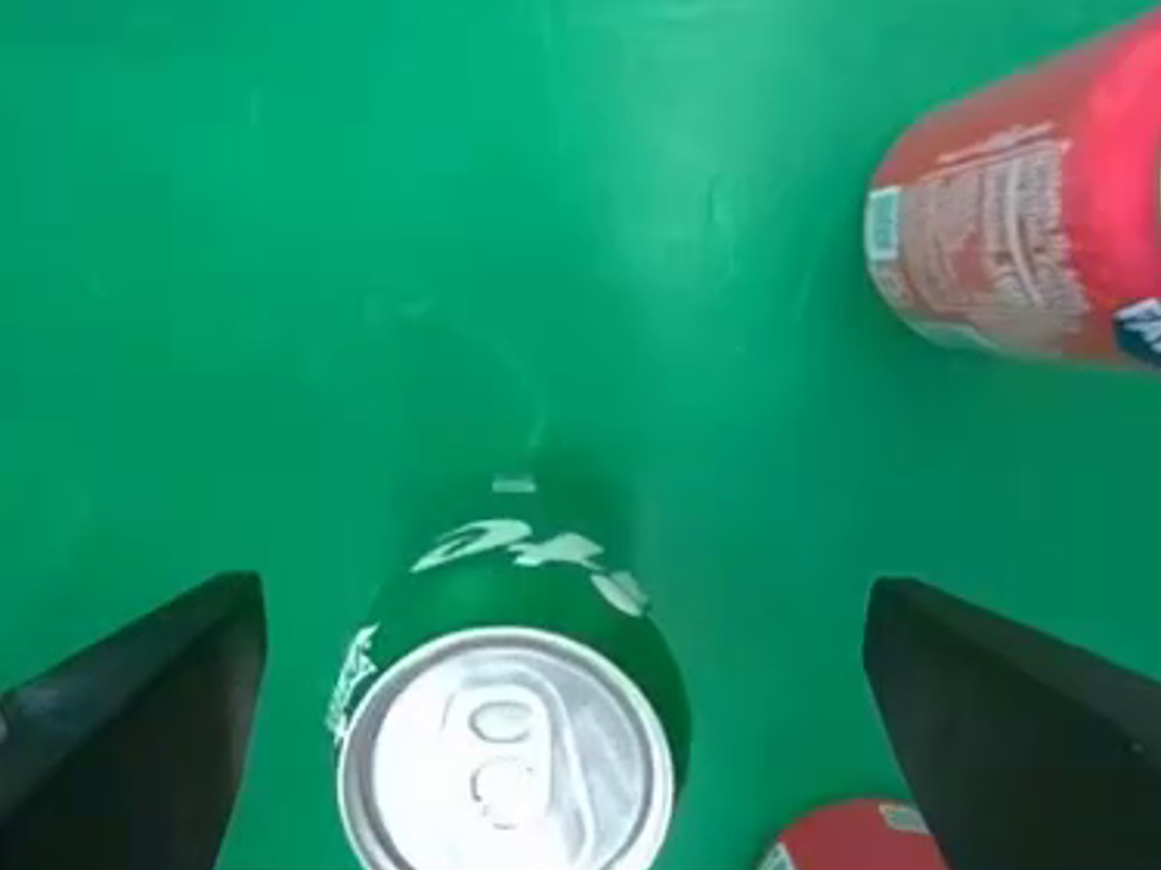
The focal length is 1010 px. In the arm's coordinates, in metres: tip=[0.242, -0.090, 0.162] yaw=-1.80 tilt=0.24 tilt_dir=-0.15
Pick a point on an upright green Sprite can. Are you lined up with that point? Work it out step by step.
Upright green Sprite can: at (506, 753)
Spot straight below the gripper: (527, 446)
Error right in the image ≈ -0.006 m
Error up in the image ≈ -0.034 m
Image right, in the arm's axes = (cos(yaw), sin(yaw)) = (cos(-1.80), sin(-1.80)) = (-0.227, -0.974)
Image up, in the arm's axes = (-sin(yaw), cos(yaw)) = (0.974, -0.227)
Move = error right * image right + error up * image up = -0.006 * (-0.227, -0.974) + (-0.034) * (0.974, -0.227) = (-0.032, 0.014) m
Target = tip + move = (0.242, -0.090) + (-0.032, 0.014) = (0.210, -0.076) m
Length of the move = sqrt((-0.032)^2 + 0.014^2) = 0.035 m
Lined up (within 0.02 m)? 0.035 >= 0.02, so no
